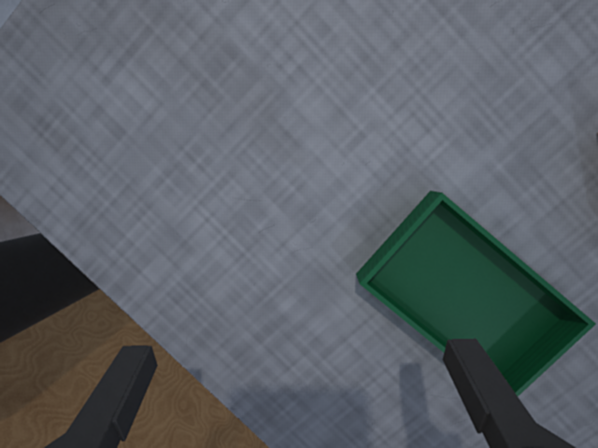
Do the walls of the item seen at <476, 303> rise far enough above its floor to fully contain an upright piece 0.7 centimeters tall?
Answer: yes
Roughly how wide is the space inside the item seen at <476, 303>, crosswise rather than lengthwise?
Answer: ~5.6 centimeters
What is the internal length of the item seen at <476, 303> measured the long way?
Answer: ~10.0 centimeters
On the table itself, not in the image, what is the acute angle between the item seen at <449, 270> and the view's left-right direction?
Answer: ~39°
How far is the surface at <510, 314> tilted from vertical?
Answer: ~90°
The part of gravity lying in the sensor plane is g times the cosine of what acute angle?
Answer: ~81°
